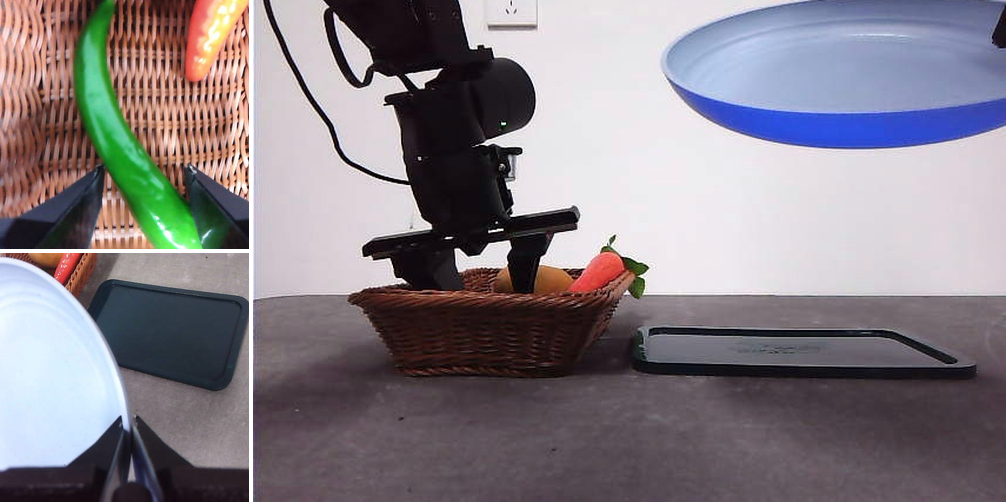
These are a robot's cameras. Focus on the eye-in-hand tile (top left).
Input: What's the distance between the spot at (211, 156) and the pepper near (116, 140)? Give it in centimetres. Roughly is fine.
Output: Approximately 7 cm.
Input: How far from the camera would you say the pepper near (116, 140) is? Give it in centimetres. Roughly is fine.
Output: The camera is 13 cm from the pepper near (116, 140).
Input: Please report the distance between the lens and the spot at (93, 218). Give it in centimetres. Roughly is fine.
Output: About 11 cm from the camera.
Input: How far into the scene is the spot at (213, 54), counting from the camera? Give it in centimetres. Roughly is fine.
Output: It's 14 cm away.
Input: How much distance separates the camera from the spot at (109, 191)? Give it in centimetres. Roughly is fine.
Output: I'd estimate 15 cm.
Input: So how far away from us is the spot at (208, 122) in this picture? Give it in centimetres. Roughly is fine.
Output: Looks like 16 cm.
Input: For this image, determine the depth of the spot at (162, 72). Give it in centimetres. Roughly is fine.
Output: Depth: 16 cm.
